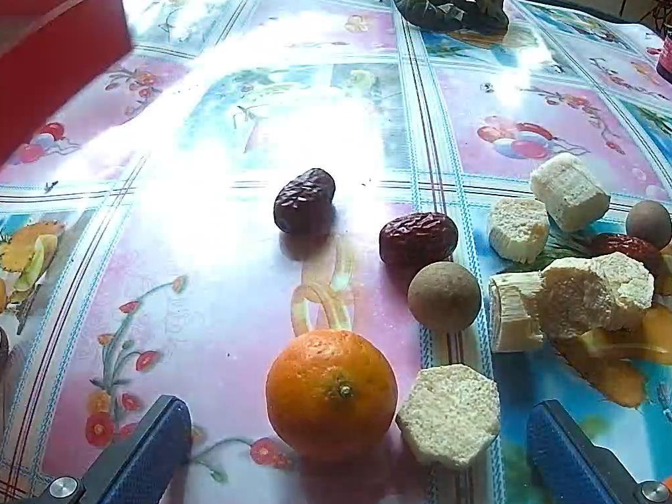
- Which direction, as seen by the camera, would carry the beige chunk at x=449, y=416 toward the small orange at x=332, y=387 rather than away from it: left or right?
- left
- If the aim is to nudge the small orange at x=332, y=387 so it ends up nearer the beige chunk at x=449, y=416, should the gripper contact the small orange at x=332, y=387 on its right or left side from the camera's perspective?
- left
